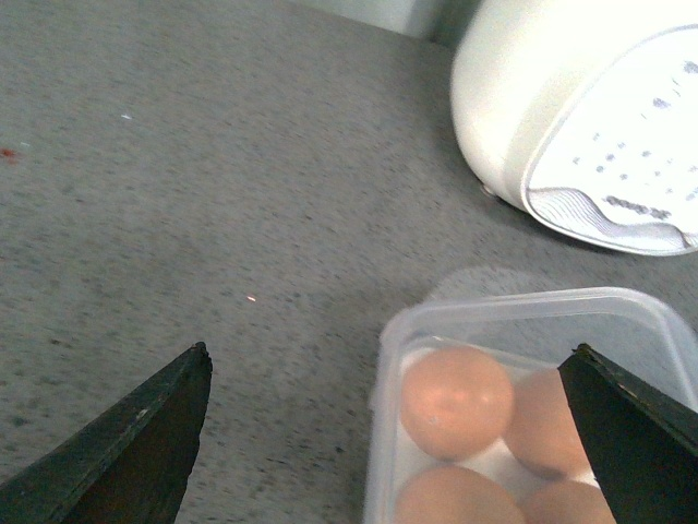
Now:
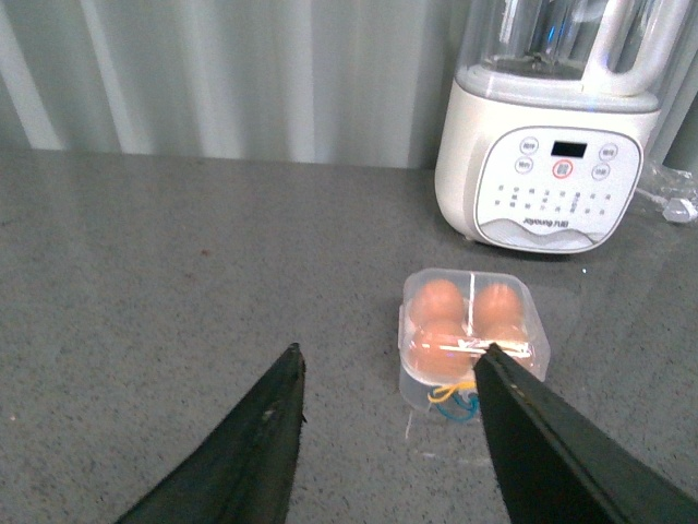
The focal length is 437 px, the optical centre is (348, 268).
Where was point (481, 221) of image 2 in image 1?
[534, 184]
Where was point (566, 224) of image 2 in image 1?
[666, 216]
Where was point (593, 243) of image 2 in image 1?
[685, 248]
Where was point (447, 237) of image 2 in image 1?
[458, 181]
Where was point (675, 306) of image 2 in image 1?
out of view
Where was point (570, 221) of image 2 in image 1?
[675, 212]
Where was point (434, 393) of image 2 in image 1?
out of view
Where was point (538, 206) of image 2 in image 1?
[640, 181]
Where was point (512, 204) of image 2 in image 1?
[599, 169]
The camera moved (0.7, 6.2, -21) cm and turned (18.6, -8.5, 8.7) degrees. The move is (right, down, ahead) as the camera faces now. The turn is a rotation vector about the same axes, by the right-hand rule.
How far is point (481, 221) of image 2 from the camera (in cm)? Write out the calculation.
Match in image 1: (534, 184)
Lens distortion: small
Without the rotation = (534, 184) rotated by (-18.6, 8.5, -8.7) degrees = (606, 292)
Parallax in x = 606 − 481 = 125 px
Pixels from centre = 606 − 348 = 258 px
Depth = (focal length × move right − pixels from centre × move ahead) ÷ parallax = (437 × 0.7 − 258 × (-21)) ÷ 125 = (305.9 − (-5418)) ÷ 125 = 5723.9 ÷ 125 = 45.8 cm
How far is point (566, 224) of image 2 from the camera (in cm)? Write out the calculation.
Match in image 1: (666, 216)
Lens distortion: small
Without the rotation = (666, 216) rotated by (-18.6, 8.5, -8.7) degrees = (774, 302)
Parallax in x = 774 − 566 = 208 px
Pixels from centre = 774 − 348 = 426 px
Depth = (focal length × move right − pixels from centre × move ahead) ÷ parallax = (437 × 0.7 − 426 × (-21)) ÷ 208 = (305.9 − (-8946)) ÷ 208 = 9251.9 ÷ 208 = 44.5 cm
